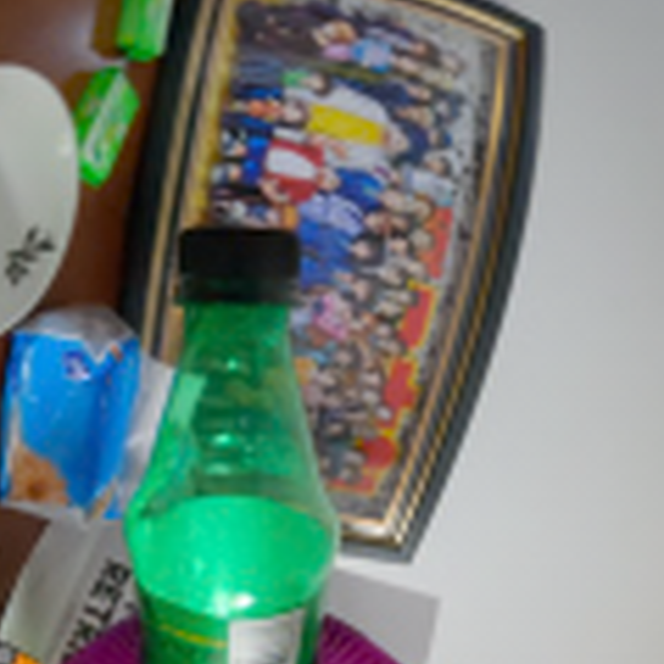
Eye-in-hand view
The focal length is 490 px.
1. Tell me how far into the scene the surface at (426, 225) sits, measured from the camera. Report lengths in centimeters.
About 45 centimeters.
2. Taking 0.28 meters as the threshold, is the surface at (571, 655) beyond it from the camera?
yes
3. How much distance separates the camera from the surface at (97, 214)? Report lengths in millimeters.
Close to 356 millimeters.
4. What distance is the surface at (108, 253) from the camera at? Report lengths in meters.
0.39 meters from the camera.
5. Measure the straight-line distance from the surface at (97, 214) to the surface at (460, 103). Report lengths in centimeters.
I get 35 centimeters.
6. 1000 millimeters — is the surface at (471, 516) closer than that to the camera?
yes
